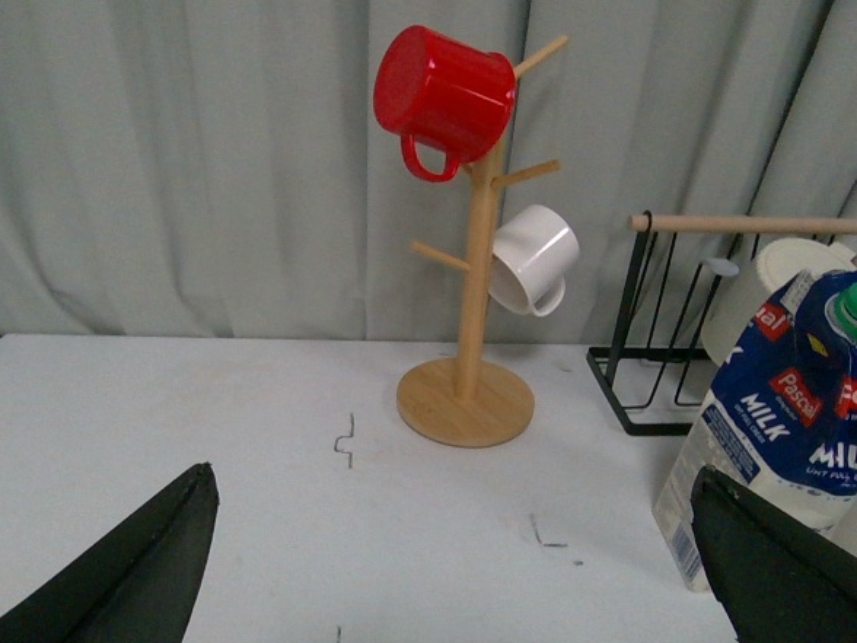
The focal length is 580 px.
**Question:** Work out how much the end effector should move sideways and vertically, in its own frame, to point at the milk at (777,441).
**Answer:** Shift 20.4 centimetres right and 13.3 centimetres down.

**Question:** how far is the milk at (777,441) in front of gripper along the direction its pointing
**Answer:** 17.1 centimetres in the pointing direction.

